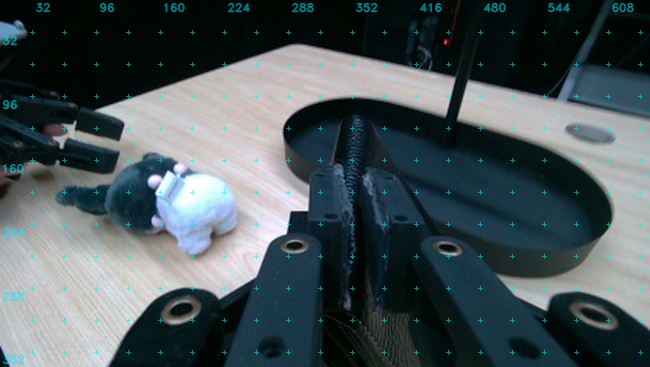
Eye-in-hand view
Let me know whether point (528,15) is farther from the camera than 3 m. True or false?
false
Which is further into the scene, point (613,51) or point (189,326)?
point (613,51)
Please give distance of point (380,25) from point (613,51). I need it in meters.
1.05 m
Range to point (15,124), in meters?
0.26 m
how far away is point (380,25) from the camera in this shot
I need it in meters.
1.44 m
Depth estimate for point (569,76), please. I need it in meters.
1.40 m
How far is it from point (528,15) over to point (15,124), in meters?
1.67 m
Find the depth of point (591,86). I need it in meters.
1.39 m
